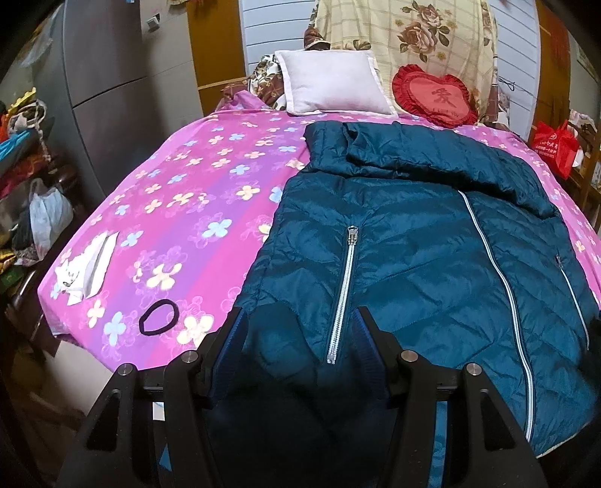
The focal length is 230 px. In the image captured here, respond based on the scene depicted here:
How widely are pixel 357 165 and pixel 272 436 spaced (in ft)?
1.104

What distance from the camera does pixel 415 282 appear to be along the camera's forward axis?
0.184 m

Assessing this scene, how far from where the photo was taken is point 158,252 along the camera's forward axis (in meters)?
0.269

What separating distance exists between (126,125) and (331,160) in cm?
122.0

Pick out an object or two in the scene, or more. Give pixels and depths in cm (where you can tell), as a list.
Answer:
- white pillow (332,84): 66.7 cm
- dark teal puffer jacket (413,255): 20.7 cm
- white packet (88,268)
- black hair tie (158,317)
- bed (180,210): 33.1 cm

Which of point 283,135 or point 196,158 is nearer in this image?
point 196,158

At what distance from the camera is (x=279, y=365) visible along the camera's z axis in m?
0.139

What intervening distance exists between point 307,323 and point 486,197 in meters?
0.351

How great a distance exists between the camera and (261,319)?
16.6 cm

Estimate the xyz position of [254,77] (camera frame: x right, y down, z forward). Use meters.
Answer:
(-0.210, -0.791, 0.816)

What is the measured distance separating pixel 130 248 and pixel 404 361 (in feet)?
1.179

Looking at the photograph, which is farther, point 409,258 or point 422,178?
point 422,178

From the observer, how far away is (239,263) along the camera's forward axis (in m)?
0.247

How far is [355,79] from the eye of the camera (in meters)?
0.673

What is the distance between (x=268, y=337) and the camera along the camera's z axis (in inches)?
6.03

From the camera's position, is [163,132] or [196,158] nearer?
[196,158]

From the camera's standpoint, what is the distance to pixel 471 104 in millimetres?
744

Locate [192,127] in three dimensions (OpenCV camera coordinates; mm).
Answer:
(-336, -385, 584)
